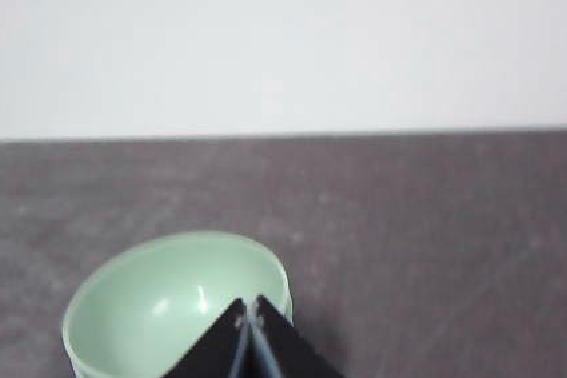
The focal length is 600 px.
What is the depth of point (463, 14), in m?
0.705
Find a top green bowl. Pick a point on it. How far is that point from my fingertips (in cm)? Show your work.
Where the fingertips would meet: pixel (250, 313), depth ~ 13.4 cm
Top green bowl: pixel (150, 302), depth ~ 43.0 cm
Forward = object depth - fingertip depth = 43.0 - 13.4 = 29.6 cm
Right of the fingertips ~ -7.2 cm
Down from the fingertips ~ 5.0 cm
Straight-line distance = sqrt(forward**2 + right**2 + down**2) = sqrt(29.6**2 + (-7.2)**2 + 5.0**2) = 30.9 cm
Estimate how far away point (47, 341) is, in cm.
48.1
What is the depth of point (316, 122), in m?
0.810
